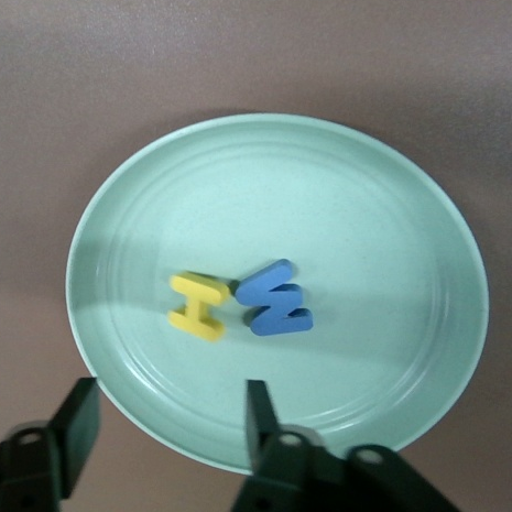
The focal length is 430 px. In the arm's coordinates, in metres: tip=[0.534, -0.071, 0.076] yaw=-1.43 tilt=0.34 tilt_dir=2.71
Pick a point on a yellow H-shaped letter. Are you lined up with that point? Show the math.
Yellow H-shaped letter: at (200, 291)
Going straight down, the gripper lands at: (202, 322)
Offset right in the image ≈ -0.001 m
Offset up in the image ≈ 0.017 m
Image right, in the arm's axes = (cos(yaw), sin(yaw)) = (cos(-1.43), sin(-1.43)) = (0.140, -0.990)
Image up, in the arm's axes = (-sin(yaw), cos(yaw)) = (0.990, 0.140)
Move = offset right × image right + offset up × image up = -0.001 × (0.140, -0.990) + 0.017 × (0.990, 0.140) = (0.017, 0.003) m
Goal = tip + move = (0.534, -0.071) + (0.017, 0.003) = (0.551, -0.068) m
Length of the move = √(0.017² + 0.003²) = 0.017 m
Lined up (within 0.02 m)? 0.017 < 0.02, so yes
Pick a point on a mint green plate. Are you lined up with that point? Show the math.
Mint green plate: at (225, 197)
Going straight down, the gripper lands at: (202, 322)
Offset right in the image ≈ 0.011 m
Offset up in the image ≈ 0.066 m
Image right, in the arm's axes = (cos(yaw), sin(yaw)) = (cos(-1.43), sin(-1.43)) = (0.140, -0.990)
Image up, in the arm's axes = (-sin(yaw), cos(yaw)) = (0.990, 0.140)
Move = offset right × image right + offset up × image up = 0.011 × (0.140, -0.990) + 0.066 × (0.990, 0.140) = (0.067, -0.002) m
Goal = tip + move = (0.534, -0.071) + (0.067, -0.002) = (0.601, -0.073) m
Length of the move = √(0.067² + (-0.002)²) = 0.067 m
Lined up (within 0.02 m)? 0.067 ≥ 0.02, so no
